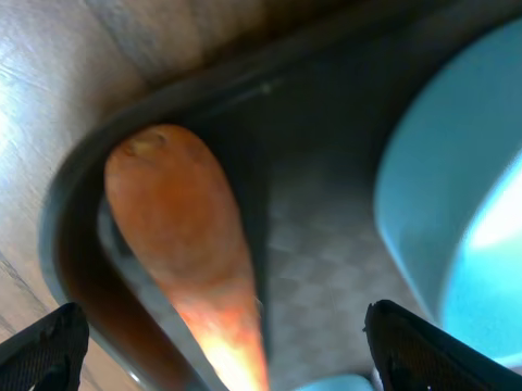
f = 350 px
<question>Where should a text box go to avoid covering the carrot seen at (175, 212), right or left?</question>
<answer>Right.</answer>
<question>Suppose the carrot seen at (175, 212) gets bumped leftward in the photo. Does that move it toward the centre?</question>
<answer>No.</answer>
